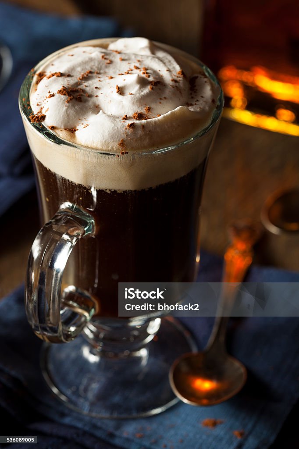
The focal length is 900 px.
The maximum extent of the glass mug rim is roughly 2.9 in.
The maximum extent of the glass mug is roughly 5.8 in.
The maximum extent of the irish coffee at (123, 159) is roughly 4.0 in.
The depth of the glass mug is 13.8 in.
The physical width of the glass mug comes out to 2.6 in.
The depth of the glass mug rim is 12.4 in.
